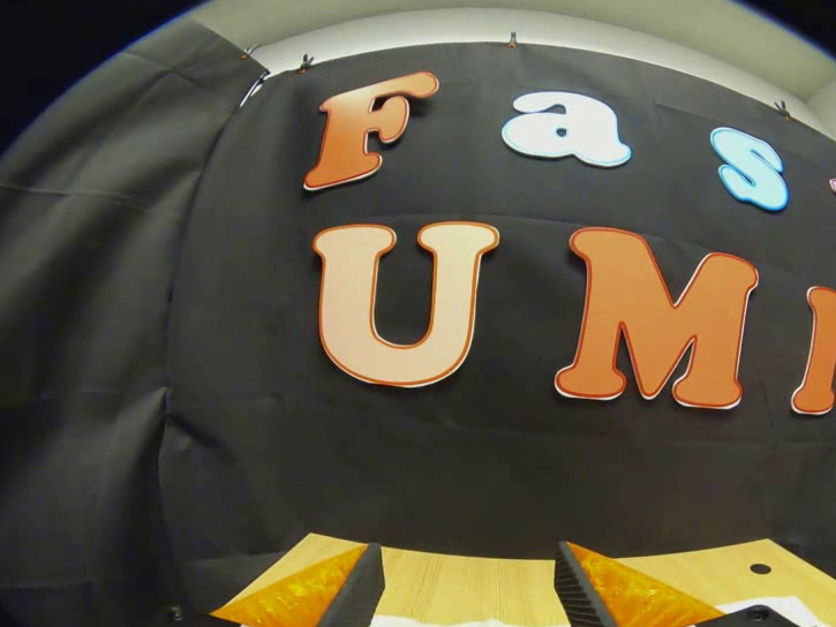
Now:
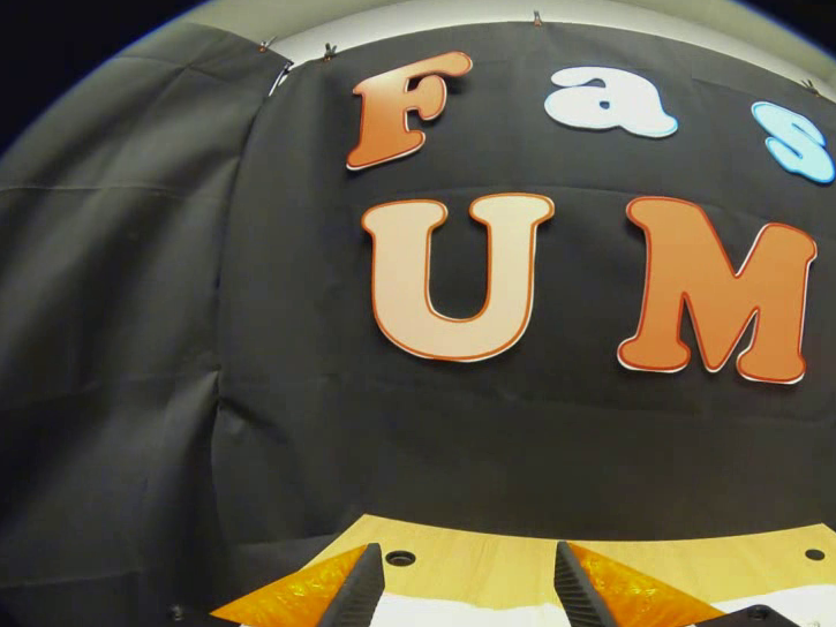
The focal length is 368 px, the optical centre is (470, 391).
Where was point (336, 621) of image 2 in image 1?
on the gripper
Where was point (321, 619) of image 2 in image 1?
on the gripper
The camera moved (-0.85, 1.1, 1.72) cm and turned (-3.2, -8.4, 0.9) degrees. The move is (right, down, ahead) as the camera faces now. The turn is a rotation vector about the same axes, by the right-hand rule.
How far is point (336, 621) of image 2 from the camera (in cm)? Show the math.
In image 1: it moves with the camera, so can't triangulate
Depth ≈ 8.3 cm
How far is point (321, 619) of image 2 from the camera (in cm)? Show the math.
In image 1: it moves with the camera, so can't triangulate
Depth ≈ 8.1 cm
